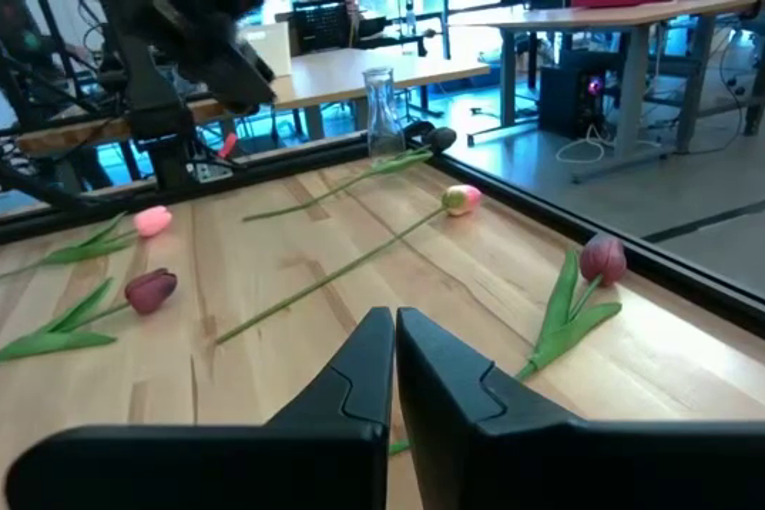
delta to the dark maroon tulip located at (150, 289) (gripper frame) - left by 0.201 meters, then down by 0.125 meters, then forward by 0.287 meters
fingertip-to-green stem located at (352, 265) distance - 0.349 meters
